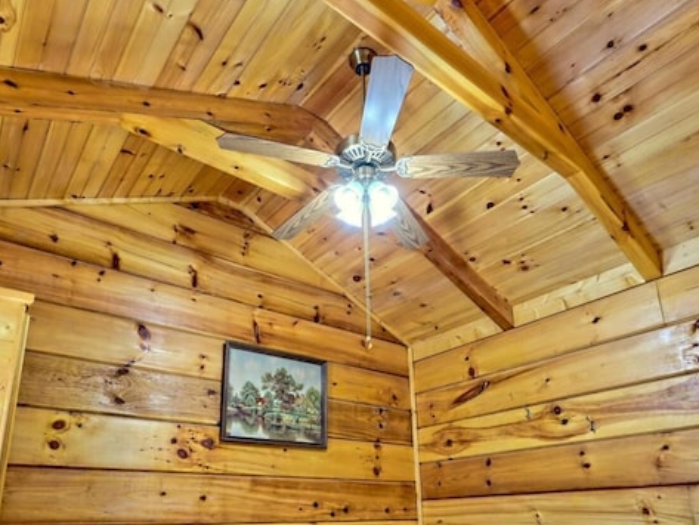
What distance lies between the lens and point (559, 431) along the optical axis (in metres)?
3.33

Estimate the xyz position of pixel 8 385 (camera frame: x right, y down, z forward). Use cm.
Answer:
(-131, 47, 219)

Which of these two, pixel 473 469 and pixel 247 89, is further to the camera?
pixel 473 469

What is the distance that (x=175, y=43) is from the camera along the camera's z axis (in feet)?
6.99

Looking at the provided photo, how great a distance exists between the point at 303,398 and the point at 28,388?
156cm

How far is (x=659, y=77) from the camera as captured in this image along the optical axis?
7.98 ft

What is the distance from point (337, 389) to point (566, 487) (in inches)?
57.2

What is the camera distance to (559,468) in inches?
129

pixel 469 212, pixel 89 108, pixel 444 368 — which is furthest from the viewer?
pixel 444 368

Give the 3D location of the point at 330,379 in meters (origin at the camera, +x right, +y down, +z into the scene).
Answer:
(-0.13, 0.76, 3.80)

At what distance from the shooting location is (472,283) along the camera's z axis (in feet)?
11.7

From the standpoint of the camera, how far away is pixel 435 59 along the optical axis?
2.06 m

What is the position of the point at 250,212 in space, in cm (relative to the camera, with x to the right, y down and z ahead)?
(-64, -32, 377)

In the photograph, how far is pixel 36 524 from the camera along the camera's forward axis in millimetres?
2489

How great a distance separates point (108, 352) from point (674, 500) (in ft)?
9.32

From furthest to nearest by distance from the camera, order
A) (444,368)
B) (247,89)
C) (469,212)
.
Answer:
(444,368), (469,212), (247,89)

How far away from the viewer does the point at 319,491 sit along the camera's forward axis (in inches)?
137

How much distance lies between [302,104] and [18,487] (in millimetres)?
2191

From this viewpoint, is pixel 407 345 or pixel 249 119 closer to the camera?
pixel 249 119

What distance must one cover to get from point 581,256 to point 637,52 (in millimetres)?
1196

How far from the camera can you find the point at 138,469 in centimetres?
284

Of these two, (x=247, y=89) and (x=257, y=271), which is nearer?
(x=247, y=89)

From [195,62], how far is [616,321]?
98.2 inches
